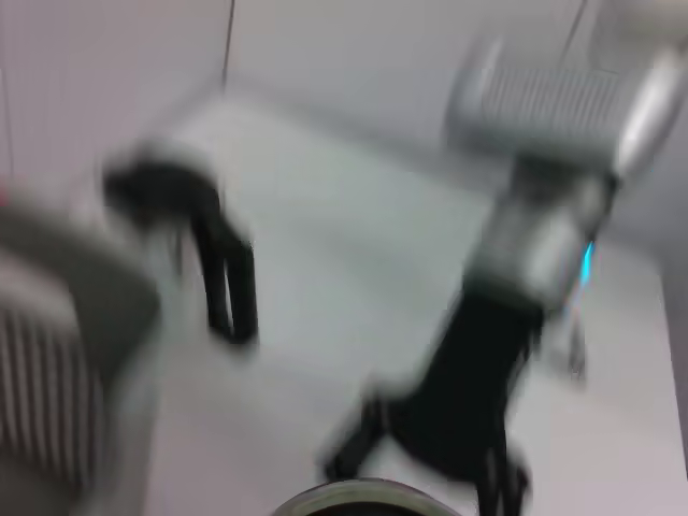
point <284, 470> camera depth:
17.6 inches
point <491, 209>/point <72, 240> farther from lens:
Point <491, 209>
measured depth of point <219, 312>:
17.7 inches
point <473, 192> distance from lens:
30.1 inches
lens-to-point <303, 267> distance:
23.6 inches
